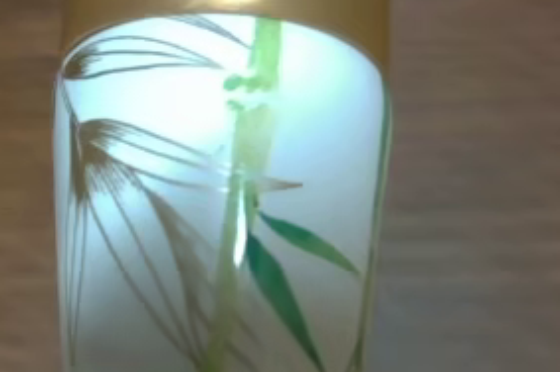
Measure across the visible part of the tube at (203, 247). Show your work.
Real span ~ 3.7 cm
Opposite edges: (58, 247), (374, 247)
Span in pixels = 374 - 58 = 316 px
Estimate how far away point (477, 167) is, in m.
0.12
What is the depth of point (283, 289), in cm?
6.8
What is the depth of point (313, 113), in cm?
6.9
